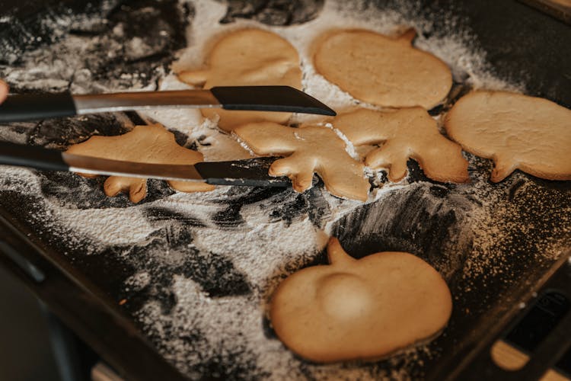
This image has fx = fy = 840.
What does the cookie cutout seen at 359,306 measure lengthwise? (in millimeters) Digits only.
83
